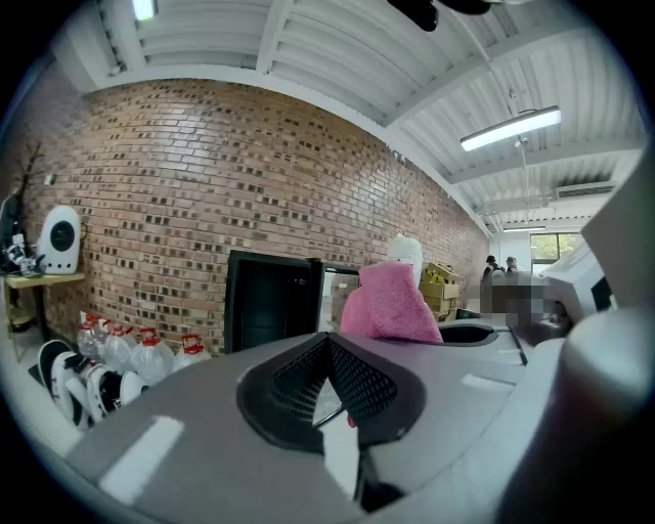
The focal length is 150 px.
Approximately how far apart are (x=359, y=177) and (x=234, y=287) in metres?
1.256

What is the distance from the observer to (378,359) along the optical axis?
0.223 ft

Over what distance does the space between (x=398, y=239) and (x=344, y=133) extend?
3.529 ft

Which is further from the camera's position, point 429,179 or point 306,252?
point 429,179

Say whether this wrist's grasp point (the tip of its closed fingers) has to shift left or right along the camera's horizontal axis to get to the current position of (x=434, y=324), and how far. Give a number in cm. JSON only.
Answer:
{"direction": "right", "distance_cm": 6.8}

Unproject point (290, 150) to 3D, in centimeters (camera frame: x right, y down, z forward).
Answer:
(-26.5, -79.4, 98.0)

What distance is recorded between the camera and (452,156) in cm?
168.9

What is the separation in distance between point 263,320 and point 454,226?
9.685 feet

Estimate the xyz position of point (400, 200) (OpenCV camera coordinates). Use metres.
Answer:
(0.779, -0.624, 1.475)

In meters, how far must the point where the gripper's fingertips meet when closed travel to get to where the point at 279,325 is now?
0.942

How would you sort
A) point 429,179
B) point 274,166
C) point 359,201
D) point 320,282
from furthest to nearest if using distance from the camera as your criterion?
point 429,179
point 359,201
point 274,166
point 320,282

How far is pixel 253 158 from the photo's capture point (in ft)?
2.868

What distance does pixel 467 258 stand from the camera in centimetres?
241.5

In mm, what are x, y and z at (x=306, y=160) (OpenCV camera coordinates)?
(-149, -743, 1036)

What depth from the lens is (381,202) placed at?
1348 mm

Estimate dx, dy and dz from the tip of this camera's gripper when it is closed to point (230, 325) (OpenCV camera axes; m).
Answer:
(-0.394, 0.216, 0.428)

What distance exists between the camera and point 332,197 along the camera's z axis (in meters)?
1.129

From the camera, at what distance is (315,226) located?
107.9cm

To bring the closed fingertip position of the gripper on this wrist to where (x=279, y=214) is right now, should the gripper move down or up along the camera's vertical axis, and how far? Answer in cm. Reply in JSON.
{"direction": "up", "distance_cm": 34.9}

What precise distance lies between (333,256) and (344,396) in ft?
3.504

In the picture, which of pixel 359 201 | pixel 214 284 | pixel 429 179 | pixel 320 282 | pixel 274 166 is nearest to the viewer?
pixel 320 282

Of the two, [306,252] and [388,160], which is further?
[388,160]

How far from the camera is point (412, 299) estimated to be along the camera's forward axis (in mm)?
98

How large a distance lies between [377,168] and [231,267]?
1.482 metres

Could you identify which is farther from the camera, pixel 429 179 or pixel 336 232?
pixel 429 179

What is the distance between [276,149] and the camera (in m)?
0.938
